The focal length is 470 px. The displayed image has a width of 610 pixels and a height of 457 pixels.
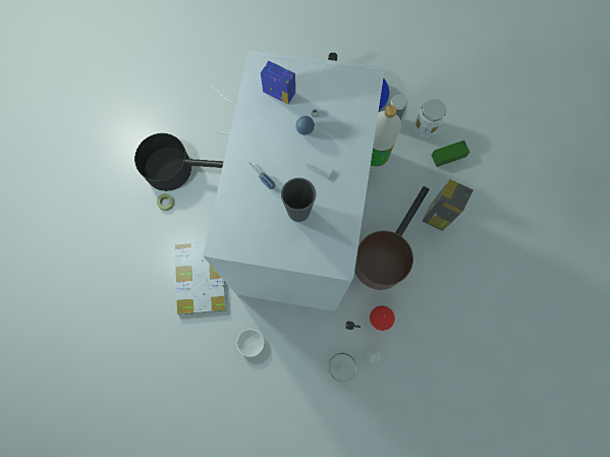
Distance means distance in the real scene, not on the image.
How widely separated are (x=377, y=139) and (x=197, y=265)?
0.674 meters

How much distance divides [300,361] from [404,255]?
18.34 inches

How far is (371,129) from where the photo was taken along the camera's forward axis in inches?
42.27

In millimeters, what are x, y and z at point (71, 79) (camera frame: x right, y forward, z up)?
(-857, 1718, 546)

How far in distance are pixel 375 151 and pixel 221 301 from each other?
0.666m

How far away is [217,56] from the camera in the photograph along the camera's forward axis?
1746 mm

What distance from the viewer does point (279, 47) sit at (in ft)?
5.763

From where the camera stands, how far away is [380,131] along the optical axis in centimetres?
138.5

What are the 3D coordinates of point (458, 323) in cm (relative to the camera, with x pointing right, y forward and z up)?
(47.2, 147.4, -29.3)

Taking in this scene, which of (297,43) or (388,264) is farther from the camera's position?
(297,43)

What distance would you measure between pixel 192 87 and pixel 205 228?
21.08 inches

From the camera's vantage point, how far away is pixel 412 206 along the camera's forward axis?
1.466 metres

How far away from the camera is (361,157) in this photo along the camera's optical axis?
1055 mm

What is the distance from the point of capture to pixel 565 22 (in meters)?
1.784

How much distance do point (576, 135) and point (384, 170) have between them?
64.7 cm

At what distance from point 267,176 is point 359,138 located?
22.3cm

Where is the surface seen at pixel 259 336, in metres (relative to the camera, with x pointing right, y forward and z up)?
(-0.142, 1.441, -0.335)

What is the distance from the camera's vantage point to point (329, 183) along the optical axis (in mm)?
1036

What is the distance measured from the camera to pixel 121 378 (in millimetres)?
1413
